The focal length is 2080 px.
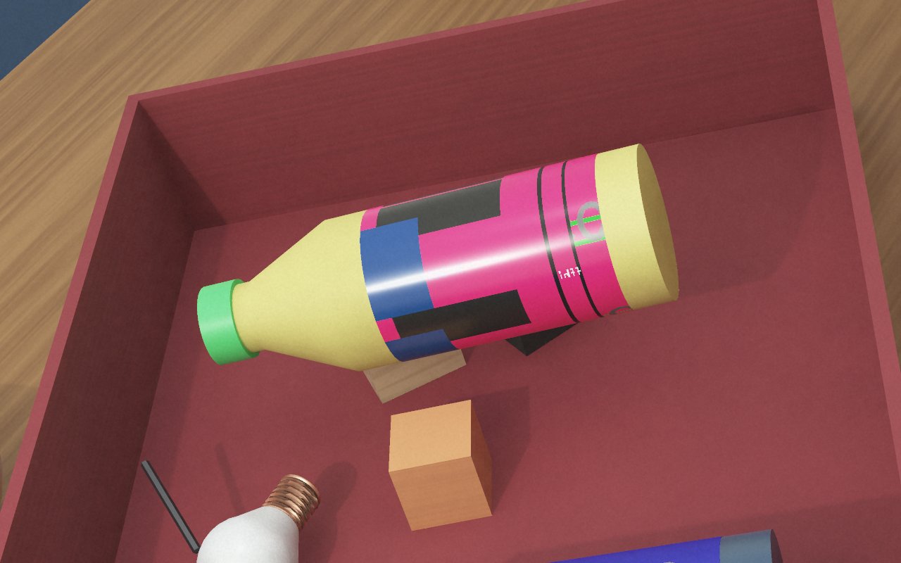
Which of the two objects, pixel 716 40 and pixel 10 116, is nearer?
pixel 716 40

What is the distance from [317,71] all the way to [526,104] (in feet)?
0.293

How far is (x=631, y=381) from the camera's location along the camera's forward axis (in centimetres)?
77.5

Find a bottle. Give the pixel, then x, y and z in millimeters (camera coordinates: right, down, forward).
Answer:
(457,269), at (2, -4, 720)

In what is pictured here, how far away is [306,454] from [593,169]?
165 millimetres

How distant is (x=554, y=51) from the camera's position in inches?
34.05

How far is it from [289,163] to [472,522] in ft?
0.759

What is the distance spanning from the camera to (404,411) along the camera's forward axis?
2.613 ft

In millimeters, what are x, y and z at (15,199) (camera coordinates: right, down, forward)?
(-210, -40, 1002)

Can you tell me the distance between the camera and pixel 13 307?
929 mm

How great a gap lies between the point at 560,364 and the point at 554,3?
0.274 meters

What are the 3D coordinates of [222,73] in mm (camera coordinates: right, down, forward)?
(-115, -105, 1044)

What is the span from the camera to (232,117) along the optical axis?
0.894 metres

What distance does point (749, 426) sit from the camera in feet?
2.426

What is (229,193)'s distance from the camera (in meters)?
0.919

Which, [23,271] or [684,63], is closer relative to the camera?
[684,63]

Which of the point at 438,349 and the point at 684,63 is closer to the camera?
the point at 438,349

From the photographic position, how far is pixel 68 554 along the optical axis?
2.404 ft
